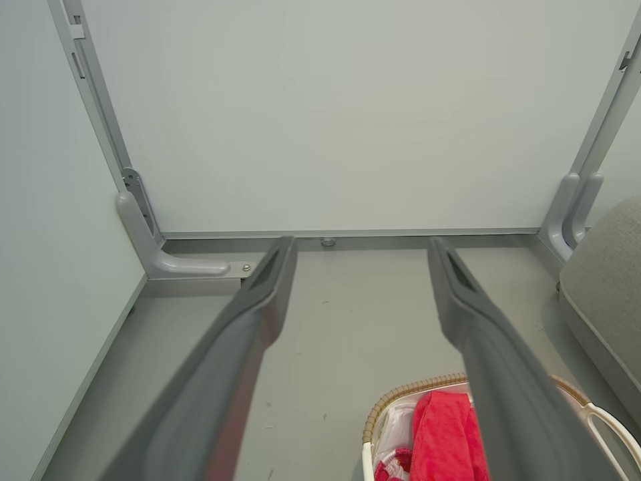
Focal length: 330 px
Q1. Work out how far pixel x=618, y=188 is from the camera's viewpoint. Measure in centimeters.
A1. About 71.9 cm from the camera.

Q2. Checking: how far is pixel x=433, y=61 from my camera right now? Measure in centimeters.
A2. Pixel x=433, y=61 sits about 57.6 cm away.

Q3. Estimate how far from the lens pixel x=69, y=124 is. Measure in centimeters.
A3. The depth is 47.9 cm.

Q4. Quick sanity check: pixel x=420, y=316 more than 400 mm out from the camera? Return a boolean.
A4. True

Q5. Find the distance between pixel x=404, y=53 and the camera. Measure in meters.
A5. About 0.569 m from the camera.

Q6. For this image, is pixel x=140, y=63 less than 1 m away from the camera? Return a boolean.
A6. True

